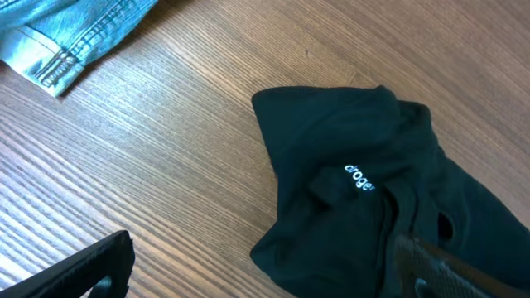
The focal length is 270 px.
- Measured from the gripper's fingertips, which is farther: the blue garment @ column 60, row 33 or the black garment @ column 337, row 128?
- The blue garment.
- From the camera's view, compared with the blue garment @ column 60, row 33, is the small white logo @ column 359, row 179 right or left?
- Right.
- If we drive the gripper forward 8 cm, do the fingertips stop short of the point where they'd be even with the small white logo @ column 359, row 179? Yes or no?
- Yes.
